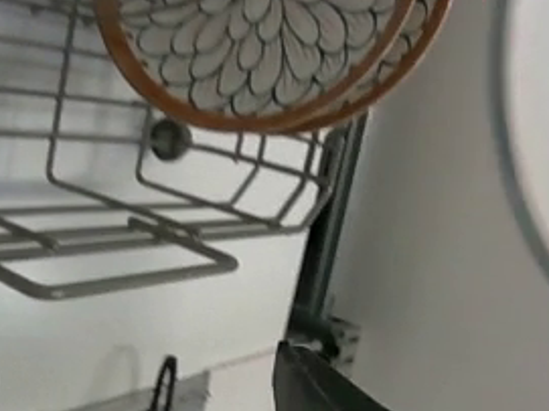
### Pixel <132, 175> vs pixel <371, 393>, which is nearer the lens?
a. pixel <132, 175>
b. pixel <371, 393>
a. pixel <132, 175>

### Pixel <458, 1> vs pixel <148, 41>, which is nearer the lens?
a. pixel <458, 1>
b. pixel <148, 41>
b. pixel <148, 41>

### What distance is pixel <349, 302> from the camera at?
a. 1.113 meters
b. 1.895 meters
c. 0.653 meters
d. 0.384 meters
a. 1.113 meters

